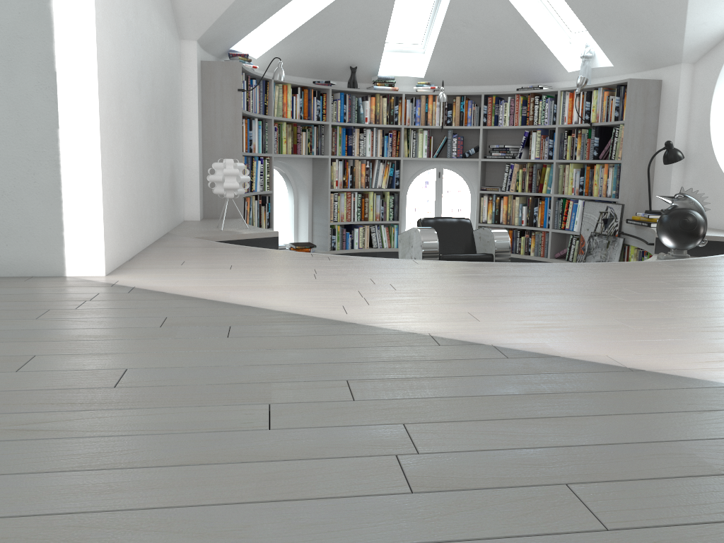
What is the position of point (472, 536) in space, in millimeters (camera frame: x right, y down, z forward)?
(155, 397, 876)

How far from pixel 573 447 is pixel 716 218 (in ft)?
16.9

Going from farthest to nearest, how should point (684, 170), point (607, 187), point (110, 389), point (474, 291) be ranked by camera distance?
1. point (607, 187)
2. point (684, 170)
3. point (474, 291)
4. point (110, 389)

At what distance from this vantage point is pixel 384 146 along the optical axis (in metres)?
7.56

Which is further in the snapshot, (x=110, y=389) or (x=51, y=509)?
(x=110, y=389)

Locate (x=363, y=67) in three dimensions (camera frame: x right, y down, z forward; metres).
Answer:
(0.01, -2.18, 7.38)

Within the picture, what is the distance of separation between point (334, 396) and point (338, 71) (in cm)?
643

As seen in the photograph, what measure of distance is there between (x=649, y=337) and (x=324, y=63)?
19.3ft

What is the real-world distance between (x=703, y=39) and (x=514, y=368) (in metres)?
5.05

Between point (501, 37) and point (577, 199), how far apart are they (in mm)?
1959

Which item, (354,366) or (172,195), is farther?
(172,195)

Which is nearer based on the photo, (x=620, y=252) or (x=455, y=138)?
(x=620, y=252)

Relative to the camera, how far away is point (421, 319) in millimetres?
2098

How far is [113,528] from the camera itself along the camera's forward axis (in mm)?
879

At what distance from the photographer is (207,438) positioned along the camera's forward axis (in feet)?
3.83

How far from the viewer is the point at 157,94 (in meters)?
4.04

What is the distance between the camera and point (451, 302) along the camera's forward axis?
2.35 meters

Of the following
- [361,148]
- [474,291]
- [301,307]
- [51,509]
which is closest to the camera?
[51,509]

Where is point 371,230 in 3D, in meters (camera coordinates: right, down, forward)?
(0.12, -0.27, 7.62)

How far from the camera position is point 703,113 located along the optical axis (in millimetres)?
5654

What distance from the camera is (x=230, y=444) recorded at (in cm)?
115

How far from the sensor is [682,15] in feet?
16.7

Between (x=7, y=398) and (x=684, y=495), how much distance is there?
4.33ft
